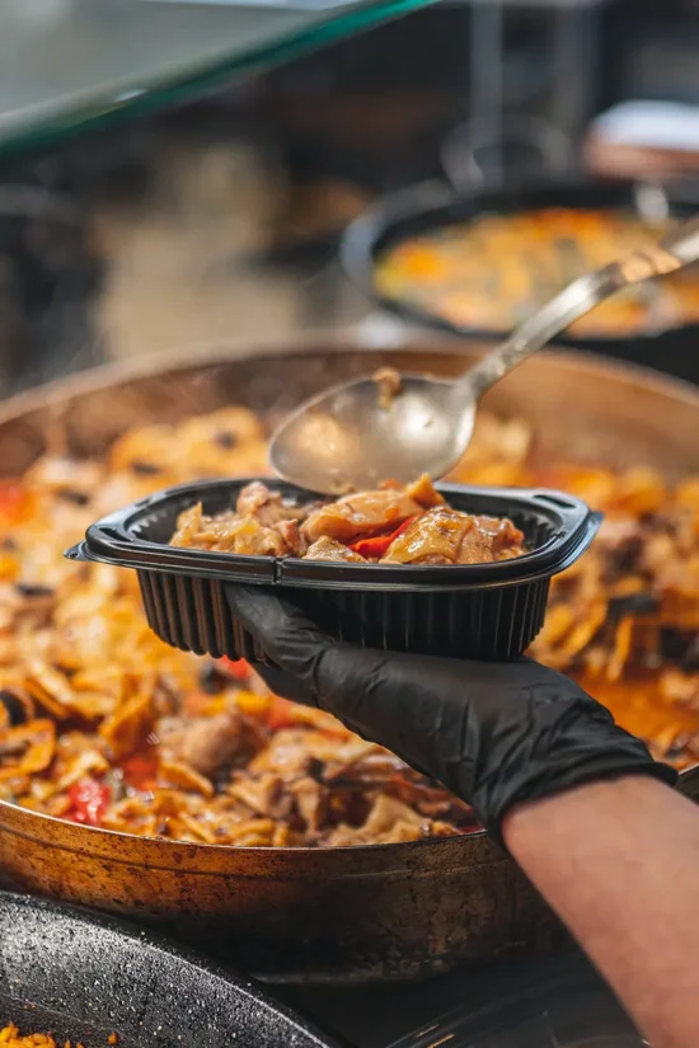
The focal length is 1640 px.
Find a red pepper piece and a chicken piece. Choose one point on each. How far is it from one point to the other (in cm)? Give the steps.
Red pepper piece: pixel (379, 541), depth ≈ 56.7 cm
Chicken piece: pixel (454, 540), depth ≈ 55.2 cm
Offset in the image plane ≈ 2.5 cm
Depth offset = 56.7 − 55.2 = 1.5 cm
Straight-line distance = √(offset in the image plane² + depth offset²) = √(2.5² + 1.5²) = 2.9 cm
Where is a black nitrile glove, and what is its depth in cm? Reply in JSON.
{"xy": [449, 713], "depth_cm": 52.1}
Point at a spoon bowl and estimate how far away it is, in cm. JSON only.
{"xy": [371, 436], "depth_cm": 68.0}
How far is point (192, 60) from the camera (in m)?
0.671
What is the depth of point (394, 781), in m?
0.638
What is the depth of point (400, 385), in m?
0.697
